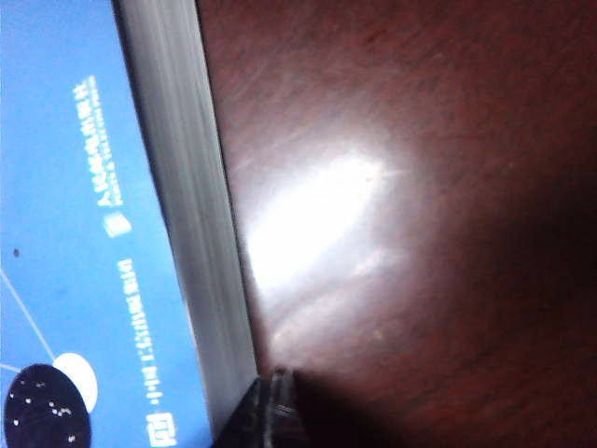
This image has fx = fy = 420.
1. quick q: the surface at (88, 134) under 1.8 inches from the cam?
No
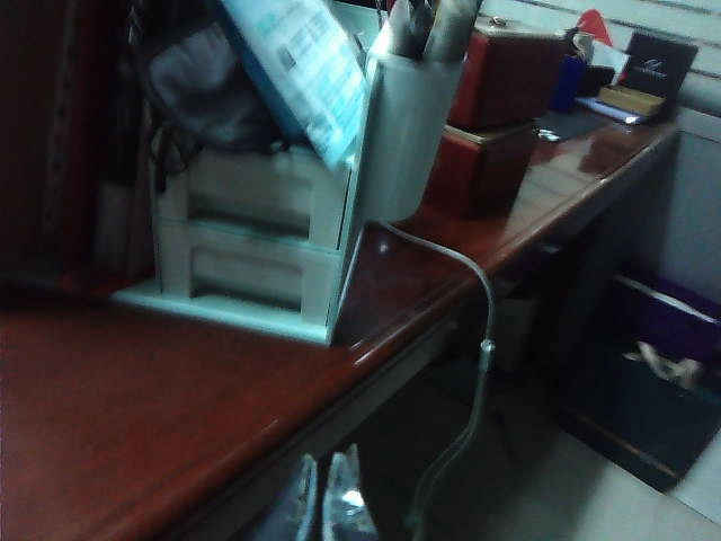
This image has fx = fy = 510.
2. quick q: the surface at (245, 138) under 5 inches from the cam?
No
